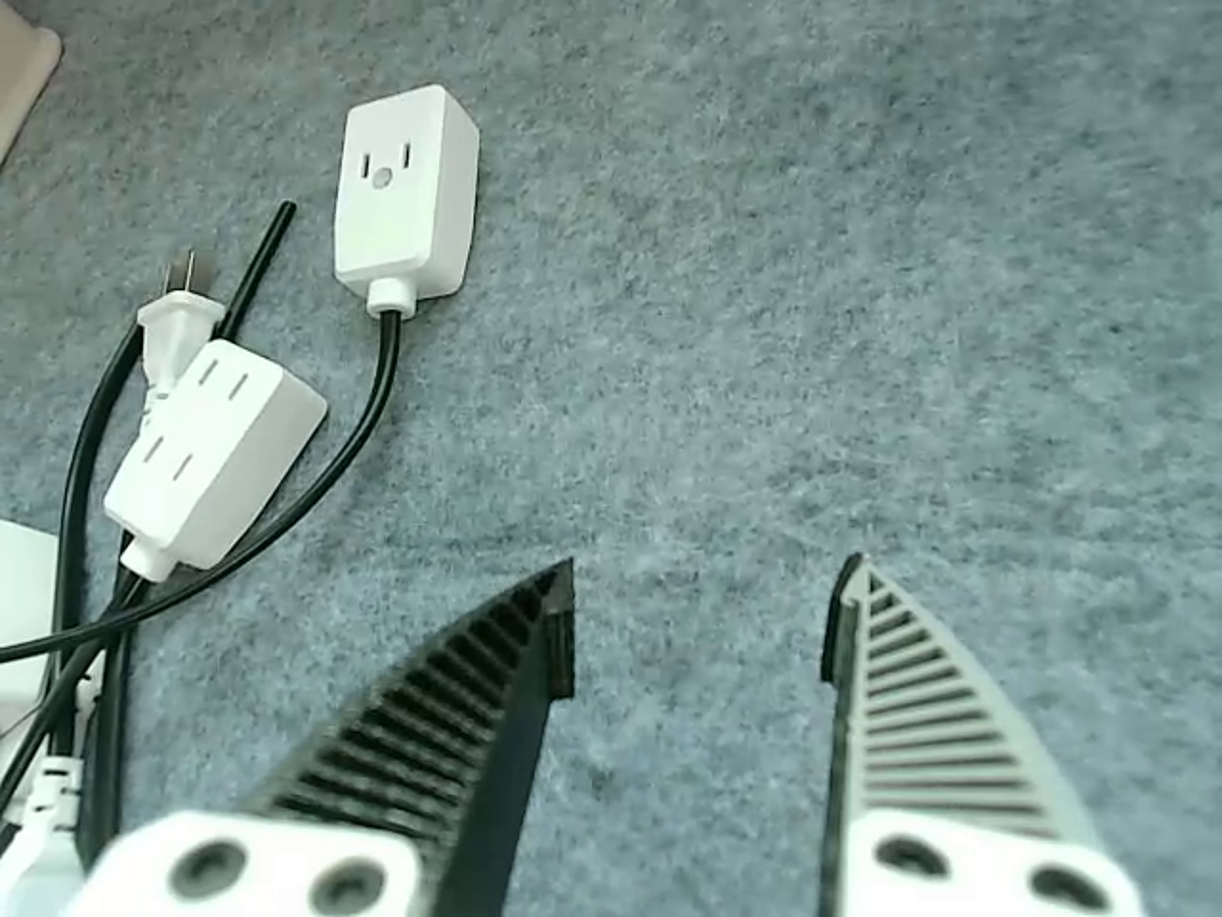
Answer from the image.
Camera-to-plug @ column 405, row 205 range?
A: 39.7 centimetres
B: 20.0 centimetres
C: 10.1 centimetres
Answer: B
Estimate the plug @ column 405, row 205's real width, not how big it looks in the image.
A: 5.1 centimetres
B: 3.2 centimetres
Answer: B
